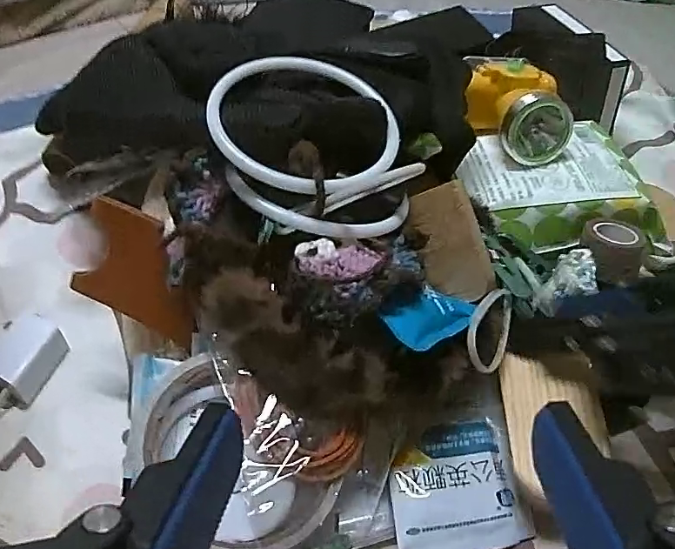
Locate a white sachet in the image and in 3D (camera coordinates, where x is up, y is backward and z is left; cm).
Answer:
[458, 488], at (-9.5, -22.0, -5.2)

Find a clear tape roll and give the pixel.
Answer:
[180, 418]

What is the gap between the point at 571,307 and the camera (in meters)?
0.211

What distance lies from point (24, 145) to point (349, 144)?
12.94 inches

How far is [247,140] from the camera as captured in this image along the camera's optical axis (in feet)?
0.683

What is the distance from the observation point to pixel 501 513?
21.6cm

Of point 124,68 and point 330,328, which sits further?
point 124,68

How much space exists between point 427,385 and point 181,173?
13.0 cm

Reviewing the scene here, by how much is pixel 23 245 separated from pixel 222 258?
22.2cm

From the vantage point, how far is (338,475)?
21.2cm

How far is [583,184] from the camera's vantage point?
0.306 metres

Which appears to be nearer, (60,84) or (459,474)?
(459,474)

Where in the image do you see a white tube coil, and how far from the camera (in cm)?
(302,140), 20.9 cm

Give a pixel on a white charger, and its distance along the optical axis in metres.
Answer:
(28, 362), 0.261 metres

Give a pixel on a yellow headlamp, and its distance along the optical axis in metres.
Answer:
(519, 105), 0.299 metres

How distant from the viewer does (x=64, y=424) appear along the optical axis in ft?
0.836

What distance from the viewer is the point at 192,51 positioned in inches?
10.82

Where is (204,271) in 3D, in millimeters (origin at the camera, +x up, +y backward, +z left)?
(1, -208, 52)

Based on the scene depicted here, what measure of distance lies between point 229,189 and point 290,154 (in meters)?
0.027

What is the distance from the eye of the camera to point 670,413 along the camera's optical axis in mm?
257

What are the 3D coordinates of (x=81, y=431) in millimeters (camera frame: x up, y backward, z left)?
(-82, -253, 137)

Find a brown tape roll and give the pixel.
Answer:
[615,244]

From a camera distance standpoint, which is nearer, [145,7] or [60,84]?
[60,84]
